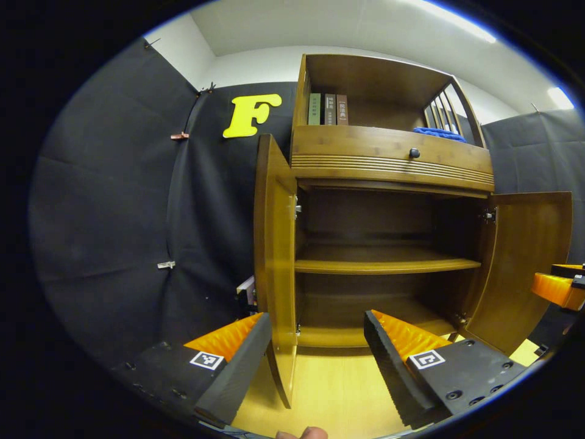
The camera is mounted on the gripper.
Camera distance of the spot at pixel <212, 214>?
90.3cm
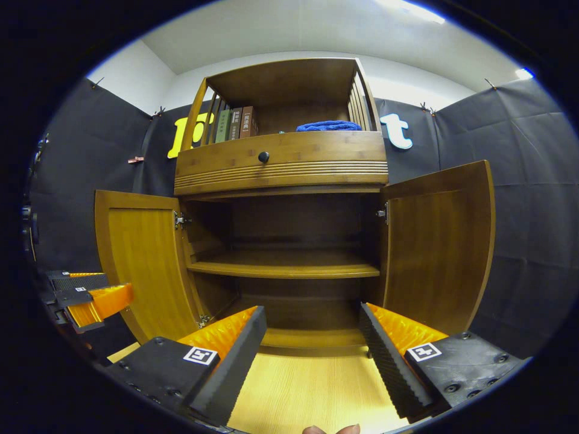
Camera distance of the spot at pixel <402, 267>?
32.9cm
